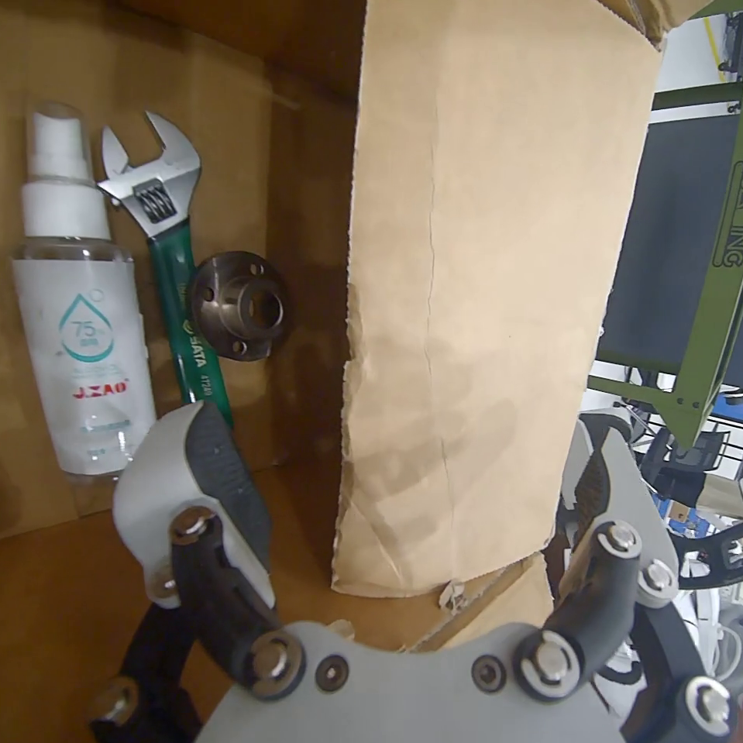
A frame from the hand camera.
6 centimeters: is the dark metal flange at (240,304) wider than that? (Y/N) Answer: N
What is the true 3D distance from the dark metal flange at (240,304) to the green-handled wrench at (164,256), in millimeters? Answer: 38
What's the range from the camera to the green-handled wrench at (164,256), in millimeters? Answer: 165
